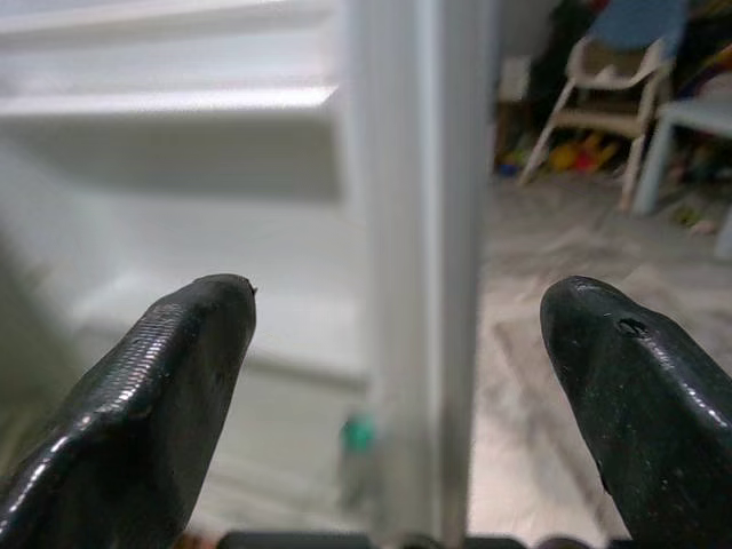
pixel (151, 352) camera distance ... 6.7 cm
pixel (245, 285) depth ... 9.5 cm
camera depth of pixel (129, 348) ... 6.7 cm
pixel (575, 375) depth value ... 9.2 cm
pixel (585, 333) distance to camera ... 8.5 cm
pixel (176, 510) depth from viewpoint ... 6.9 cm
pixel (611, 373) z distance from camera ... 7.8 cm
